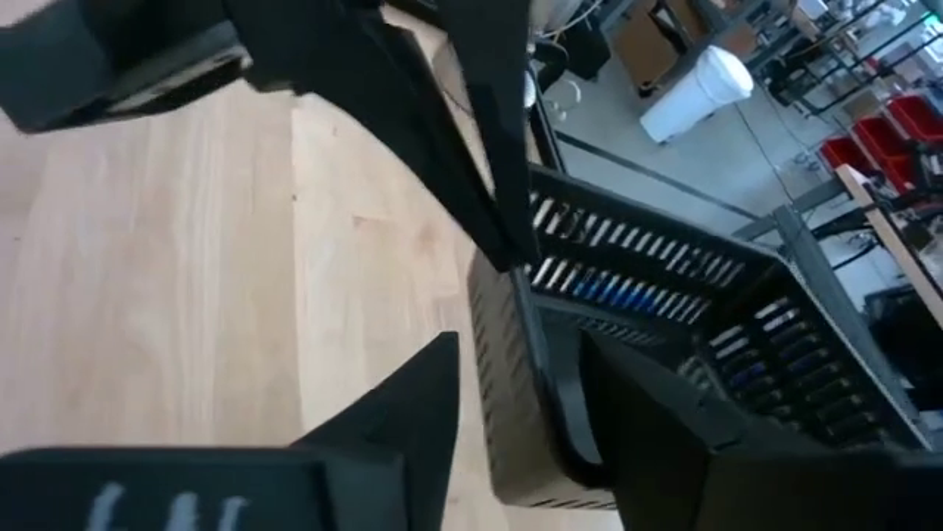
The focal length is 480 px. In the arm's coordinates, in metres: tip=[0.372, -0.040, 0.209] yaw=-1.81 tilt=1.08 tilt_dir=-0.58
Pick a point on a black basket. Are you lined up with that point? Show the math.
Black basket: pixel (643, 279)
Spot straight below the gripper: (281, 499)
Gap right in the picture ≈ 0.091 m
Gap up in the picture ≈ 0.069 m
Picture right, in the arm's axes = (cos(yaw), sin(yaw)) = (cos(-1.81), sin(-1.81)) = (-0.237, -0.972)
Picture up, in the arm's axes = (-sin(yaw), cos(yaw)) = (0.972, -0.237)
Move = gap right × picture right + gap up × picture up = 0.091 × (-0.237, -0.972) + 0.069 × (0.972, -0.237) = (0.046, -0.105) m
New position = tip + move = (0.372, -0.040) + (0.046, -0.105) = (0.418, -0.145) m
Length of the move = √(0.046² + (-0.105)²) = 0.115 m
Lined up (within 0.02 m)? 0.115 ≥ 0.02, so no
